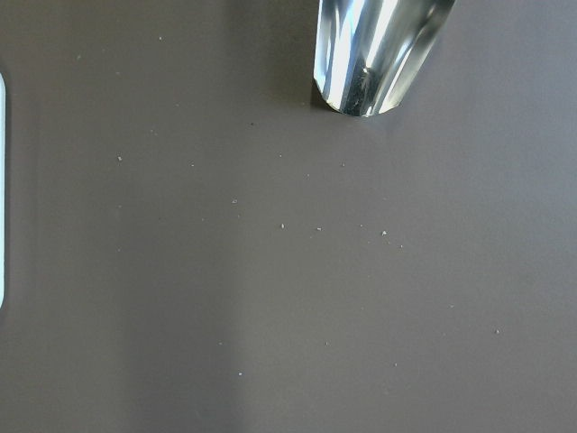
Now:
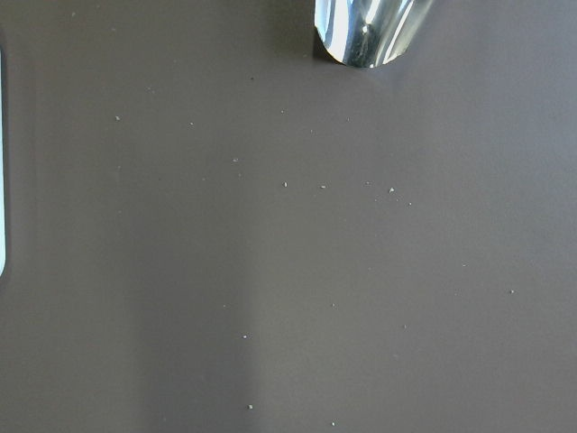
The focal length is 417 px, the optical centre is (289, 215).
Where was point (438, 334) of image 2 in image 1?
[427, 372]
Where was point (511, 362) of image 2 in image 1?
[496, 399]
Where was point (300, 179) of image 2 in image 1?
[297, 221]
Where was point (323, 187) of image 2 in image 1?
[318, 229]
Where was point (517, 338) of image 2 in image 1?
[502, 377]
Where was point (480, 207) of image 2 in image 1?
[468, 250]
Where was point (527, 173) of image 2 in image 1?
[512, 219]
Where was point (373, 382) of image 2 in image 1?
[364, 419]
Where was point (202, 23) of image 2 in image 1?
[205, 69]
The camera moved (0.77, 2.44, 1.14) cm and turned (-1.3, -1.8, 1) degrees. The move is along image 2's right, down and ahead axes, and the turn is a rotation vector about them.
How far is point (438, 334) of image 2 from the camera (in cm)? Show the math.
Match in image 1: (427, 372)
Lens distortion: small
Without the rotation = (427, 372) rotated by (1.3, 1.8, -1) degrees = (443, 360)
Shift in y = 360 - 334 = 26 px
Pixels from centre = 360 - 215 = 145 px
Depth = (focal length × move down - pixels from centre × move ahead) / shift = (417 × 2.44 - 145 × 1.14) / 26 = (1017.48 - 165.3) / 26 = 852.18 / 26 = 32.8 cm
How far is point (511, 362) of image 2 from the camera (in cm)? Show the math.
Match in image 1: (496, 399)
Lens distortion: small
Without the rotation = (496, 399) rotated by (1.3, 1.8, -1) degrees = (514, 387)
Shift in y = 387 - 362 = 25 px
Pixels from centre = 387 - 215 = 172 px
Depth = (focal length × move down - pixels from centre × move ahead) / shift = (417 × 2.44 - 172 × 1.14) / 25 = (1017.48 - 196.08) / 25 = 821.4 / 25 = 32.9 cm
